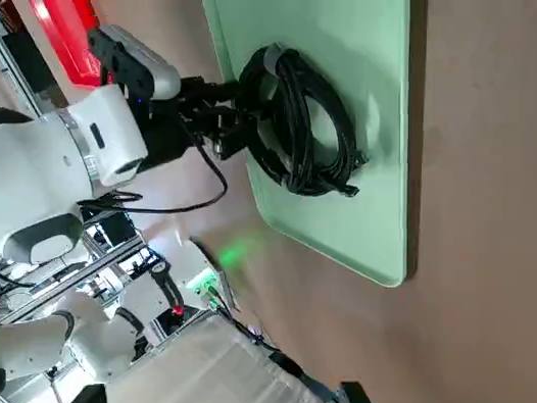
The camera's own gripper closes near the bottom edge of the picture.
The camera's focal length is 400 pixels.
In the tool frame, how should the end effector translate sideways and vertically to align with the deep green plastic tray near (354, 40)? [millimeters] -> right 99 and up 209
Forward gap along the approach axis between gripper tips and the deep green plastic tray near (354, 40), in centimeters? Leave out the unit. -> 20.7
